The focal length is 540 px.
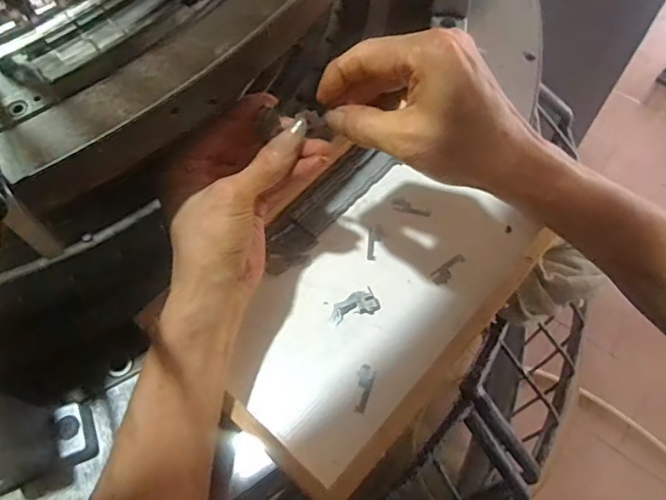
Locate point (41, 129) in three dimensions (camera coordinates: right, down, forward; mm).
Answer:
(-153, -63, 286)

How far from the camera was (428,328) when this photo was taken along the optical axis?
42.7 cm

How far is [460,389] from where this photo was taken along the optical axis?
1.989ft

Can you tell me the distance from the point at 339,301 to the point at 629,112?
2.065 m

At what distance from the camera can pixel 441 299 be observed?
0.432m

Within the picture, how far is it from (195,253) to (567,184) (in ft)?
0.735

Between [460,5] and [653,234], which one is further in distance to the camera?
[460,5]

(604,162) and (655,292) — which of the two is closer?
(655,292)

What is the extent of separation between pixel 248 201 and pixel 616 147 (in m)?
2.065

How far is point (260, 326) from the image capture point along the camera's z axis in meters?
0.423

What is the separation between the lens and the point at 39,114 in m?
0.292

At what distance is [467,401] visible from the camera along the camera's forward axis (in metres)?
0.608

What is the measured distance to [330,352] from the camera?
41.9 centimetres

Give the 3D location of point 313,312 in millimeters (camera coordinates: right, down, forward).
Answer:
(-15, 50, 430)

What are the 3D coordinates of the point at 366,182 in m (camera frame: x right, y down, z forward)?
(0.029, -0.059, 0.471)

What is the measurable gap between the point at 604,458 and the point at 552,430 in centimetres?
95.5

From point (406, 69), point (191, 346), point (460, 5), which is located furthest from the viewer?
point (460, 5)

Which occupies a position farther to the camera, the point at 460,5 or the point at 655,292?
the point at 460,5

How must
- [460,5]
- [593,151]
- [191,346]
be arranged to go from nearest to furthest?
1. [191,346]
2. [460,5]
3. [593,151]

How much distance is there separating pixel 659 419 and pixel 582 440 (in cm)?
23.0

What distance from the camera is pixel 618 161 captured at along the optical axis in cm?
203.2

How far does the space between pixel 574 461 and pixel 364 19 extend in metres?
1.413

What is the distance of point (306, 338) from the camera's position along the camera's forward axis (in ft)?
1.387
